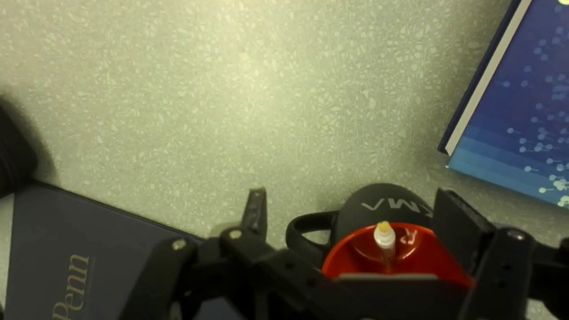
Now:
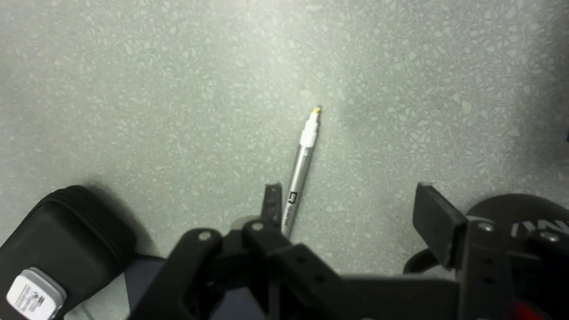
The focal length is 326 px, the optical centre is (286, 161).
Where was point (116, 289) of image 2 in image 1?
[0, 215]
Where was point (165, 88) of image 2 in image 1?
[107, 13]
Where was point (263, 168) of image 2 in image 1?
[188, 118]
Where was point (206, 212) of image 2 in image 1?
[121, 149]
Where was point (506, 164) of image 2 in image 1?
[391, 159]
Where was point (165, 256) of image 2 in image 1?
[68, 188]
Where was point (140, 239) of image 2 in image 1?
[41, 164]
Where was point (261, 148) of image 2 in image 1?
[190, 98]
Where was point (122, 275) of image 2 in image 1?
[11, 197]
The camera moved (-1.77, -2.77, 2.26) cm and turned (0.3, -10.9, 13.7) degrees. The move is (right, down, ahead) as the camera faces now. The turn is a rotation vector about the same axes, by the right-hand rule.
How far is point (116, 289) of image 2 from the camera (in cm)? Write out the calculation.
Same point in image 1: (0, 215)
Lens distortion: small
Corrected for the turn = (0, 215) rotated by (-0.3, 10.9, -13.7) degrees = (112, 261)
Shift in y = 261 - 289 = -28 px
Pixels from centre = 261 - 161 = 100 px
Depth = (focal length * move down - pixels from centre * move ahead) / shift = (326 * (-2.77) - 100 * 2.26) / (-28) = (-903.02 - 226) / (-28) = -1129.02 / (-28) = 40.3 cm
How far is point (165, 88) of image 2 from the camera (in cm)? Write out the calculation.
Same point in image 1: (107, 13)
Lens distortion: small
Corrected for the turn = (107, 13) rotated by (-0.3, 10.9, -13.7) degrees = (155, 63)
Shift in y = 63 - 88 = -25 px
Pixels from centre = 63 - 161 = -98 px
Depth = (focal length * move down - pixels from centre * move ahead) / shift = (326 * (-2.77) - (-98) * 2.26) / (-25) = (-903.02 - (-221.48)) / (-25) = -681.54 / (-25) = 27.3 cm
